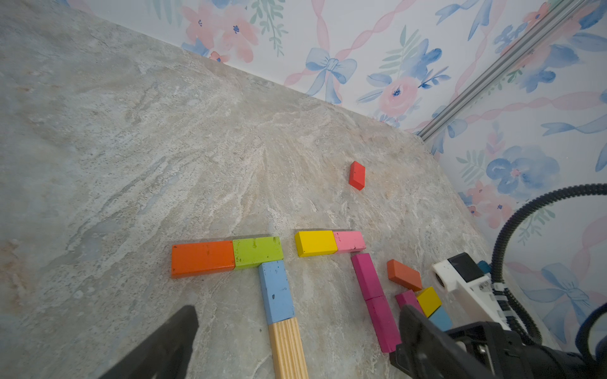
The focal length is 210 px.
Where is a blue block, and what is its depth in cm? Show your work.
Position in the image: (279, 307)
Edges: (262, 294), (289, 289)
Size in the image = sqrt((289 - 262)^2 + (294 - 289)^2) = 27 px
Physical size ≈ 3.1 cm
Distance = focal length * physical size / size in the image = 210 * 3.1 / 27 = 24.1 cm
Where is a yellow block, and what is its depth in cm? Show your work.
Position in the image: (315, 242)
Edges: (315, 231), (317, 255)
Size in the image = sqrt((317 - 315)^2 + (255 - 231)^2) = 24 px
Physical size ≈ 3.1 cm
Distance = focal length * physical size / size in the image = 210 * 3.1 / 24 = 27.1 cm
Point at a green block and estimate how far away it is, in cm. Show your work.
Position in the image: (254, 250)
Edges: (234, 255), (282, 250)
Size in the image = sqrt((282 - 234)^2 + (255 - 250)^2) = 48 px
Physical size ≈ 5.7 cm
Distance = focal length * physical size / size in the image = 210 * 5.7 / 48 = 24.9 cm
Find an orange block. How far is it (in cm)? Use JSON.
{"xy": [201, 258], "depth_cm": 21.6}
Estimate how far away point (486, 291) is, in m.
0.235
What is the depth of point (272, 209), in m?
0.305
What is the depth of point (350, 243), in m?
0.321
